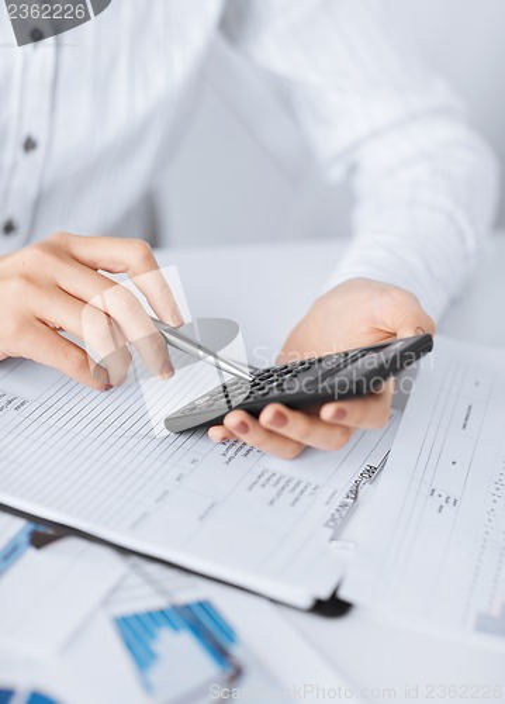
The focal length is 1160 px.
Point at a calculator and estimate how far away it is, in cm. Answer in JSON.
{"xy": [303, 383], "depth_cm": 56.0}
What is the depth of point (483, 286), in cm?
82.6
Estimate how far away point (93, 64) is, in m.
0.806
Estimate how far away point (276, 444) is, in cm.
57.6
